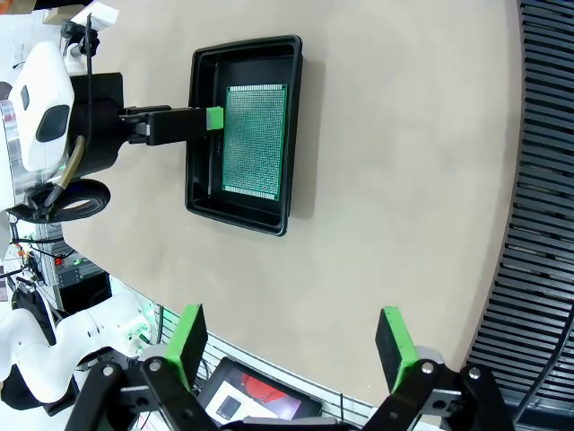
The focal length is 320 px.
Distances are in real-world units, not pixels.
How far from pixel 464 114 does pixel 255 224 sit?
22.1 centimetres

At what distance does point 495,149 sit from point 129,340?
892mm

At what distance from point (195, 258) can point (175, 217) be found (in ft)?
0.212

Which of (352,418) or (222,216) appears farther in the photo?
(352,418)

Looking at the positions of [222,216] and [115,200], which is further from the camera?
[115,200]

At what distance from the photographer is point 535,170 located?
18.2cm

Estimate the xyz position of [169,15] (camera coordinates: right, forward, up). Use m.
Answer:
(-0.168, 0.366, 0.296)

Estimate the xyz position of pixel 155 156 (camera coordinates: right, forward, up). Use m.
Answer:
(-0.190, 0.432, 0.098)

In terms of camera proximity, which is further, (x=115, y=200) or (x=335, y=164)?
(x=115, y=200)

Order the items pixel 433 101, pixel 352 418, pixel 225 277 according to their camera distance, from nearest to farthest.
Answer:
pixel 433 101 < pixel 225 277 < pixel 352 418

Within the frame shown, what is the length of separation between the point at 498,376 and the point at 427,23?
0.314 metres

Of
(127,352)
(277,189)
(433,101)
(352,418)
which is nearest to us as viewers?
(433,101)

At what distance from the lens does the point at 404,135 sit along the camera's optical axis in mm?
252

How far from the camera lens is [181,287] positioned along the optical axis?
1.509 ft

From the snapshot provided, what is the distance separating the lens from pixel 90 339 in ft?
2.206

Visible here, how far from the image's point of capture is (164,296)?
19.34 inches

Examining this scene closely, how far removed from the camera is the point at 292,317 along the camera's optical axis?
35.5 cm

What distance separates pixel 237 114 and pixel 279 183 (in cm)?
9.4

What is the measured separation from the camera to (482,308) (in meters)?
0.241

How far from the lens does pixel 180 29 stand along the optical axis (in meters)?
0.360

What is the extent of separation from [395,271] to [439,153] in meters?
0.113

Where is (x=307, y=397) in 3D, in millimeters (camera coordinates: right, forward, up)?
(39, 554, -331)

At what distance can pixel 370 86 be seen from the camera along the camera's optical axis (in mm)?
257
